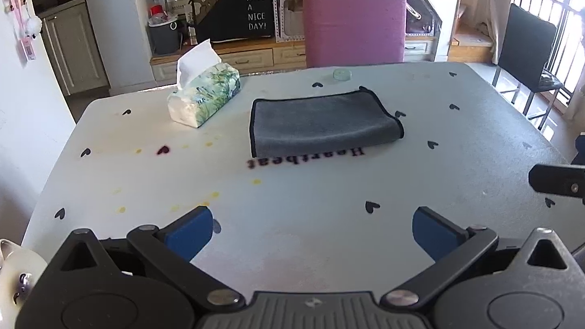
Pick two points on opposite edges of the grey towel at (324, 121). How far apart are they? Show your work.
Physical size ≈ 29.8 cm
Endpoints: (249, 130), (389, 114)
Apparent size = √((389 − 249)² + (130 − 114)²) = 141 px
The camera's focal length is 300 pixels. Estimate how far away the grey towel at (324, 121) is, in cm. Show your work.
Depth = focal length × physical size ÷ apparent size = 300 × 29.8 ÷ 141 = 63.4 cm
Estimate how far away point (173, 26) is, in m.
2.100
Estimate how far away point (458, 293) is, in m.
0.058
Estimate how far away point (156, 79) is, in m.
2.230
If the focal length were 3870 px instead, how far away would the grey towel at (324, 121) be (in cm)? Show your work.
Depth = focal length × physical size ÷ apparent size = 3870 × 29.8 ÷ 141 = 817.9 cm
